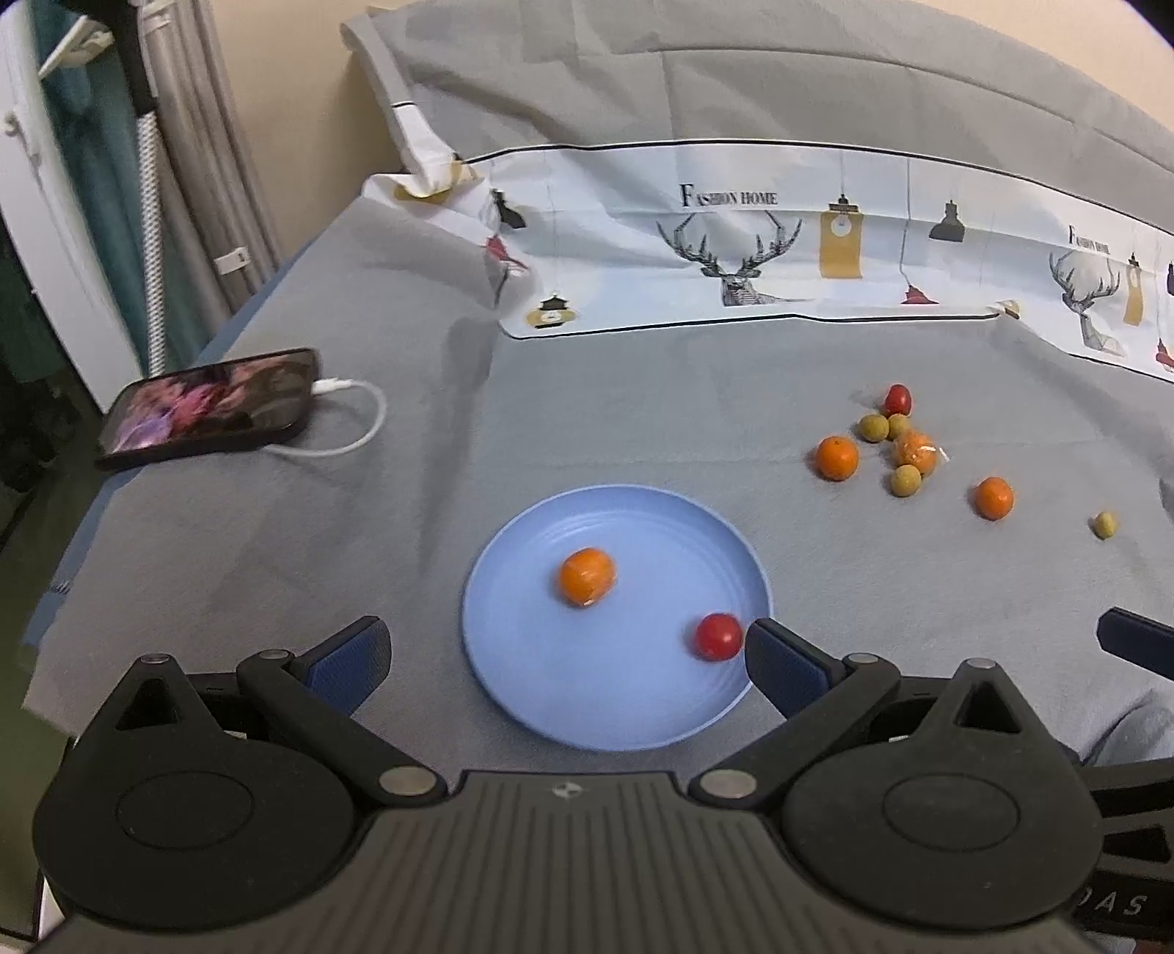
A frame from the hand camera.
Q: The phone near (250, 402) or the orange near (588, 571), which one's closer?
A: The phone.
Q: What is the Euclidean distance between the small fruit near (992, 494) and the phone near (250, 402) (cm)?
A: 56.5 cm.
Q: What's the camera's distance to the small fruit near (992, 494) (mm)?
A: 373 mm.
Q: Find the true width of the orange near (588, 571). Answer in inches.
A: 1.5 in.
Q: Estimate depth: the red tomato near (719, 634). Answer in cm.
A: 31.9 cm.
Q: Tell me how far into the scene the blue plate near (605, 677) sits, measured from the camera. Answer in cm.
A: 32.7 cm.
